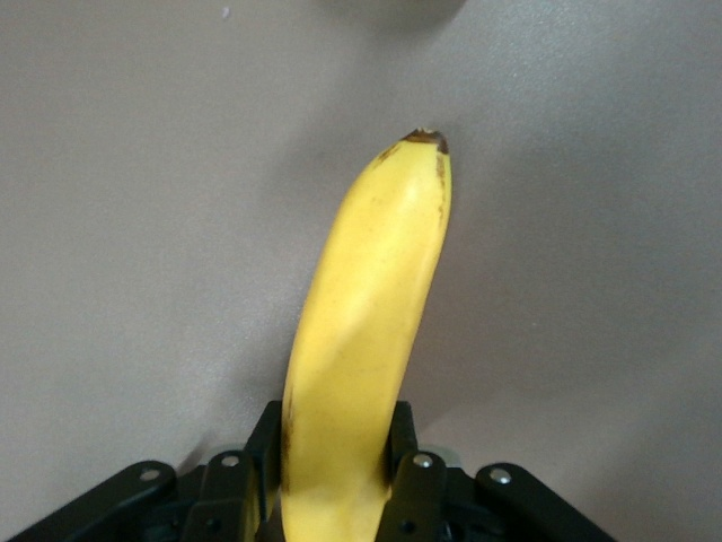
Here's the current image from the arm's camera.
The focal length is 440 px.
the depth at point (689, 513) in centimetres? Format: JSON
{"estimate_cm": 16.2}
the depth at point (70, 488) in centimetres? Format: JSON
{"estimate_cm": 18.1}
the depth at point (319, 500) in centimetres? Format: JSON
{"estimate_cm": 13.3}
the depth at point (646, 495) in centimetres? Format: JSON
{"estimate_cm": 16.3}
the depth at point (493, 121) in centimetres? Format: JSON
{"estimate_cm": 15.7}
